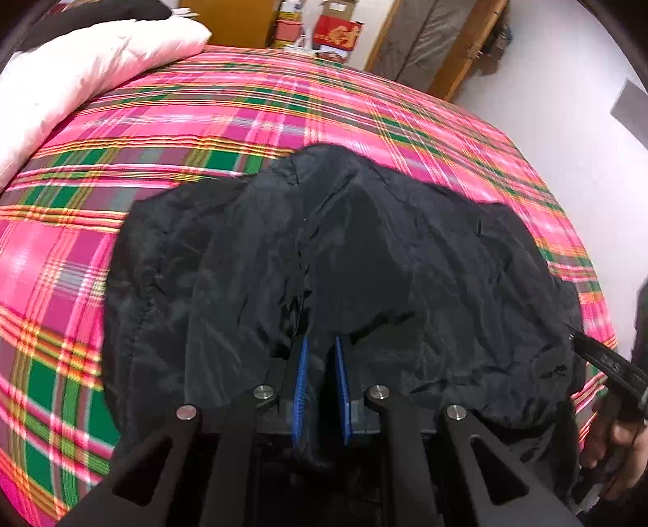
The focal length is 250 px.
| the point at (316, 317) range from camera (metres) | 0.114 |
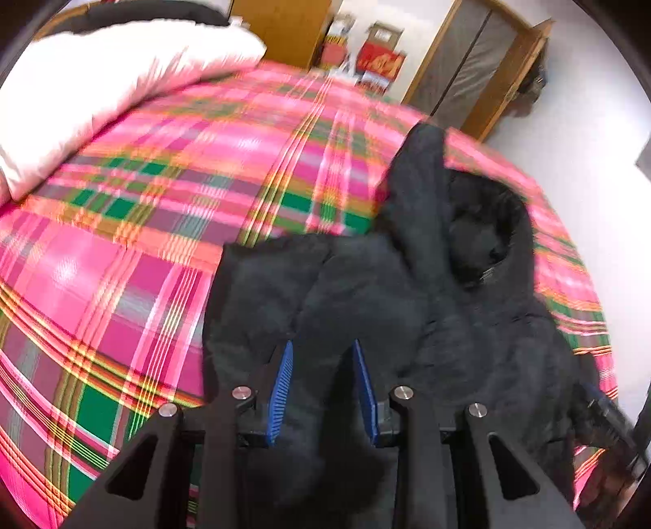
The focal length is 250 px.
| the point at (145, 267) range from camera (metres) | 0.185 |
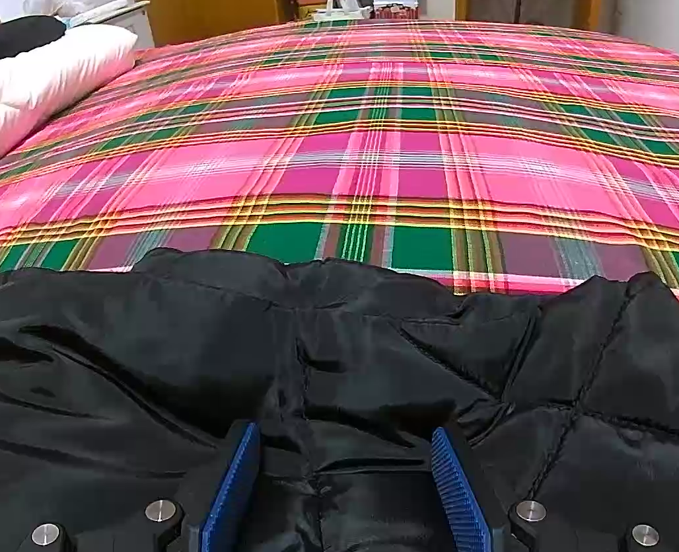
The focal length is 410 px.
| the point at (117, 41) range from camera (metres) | 0.753 |
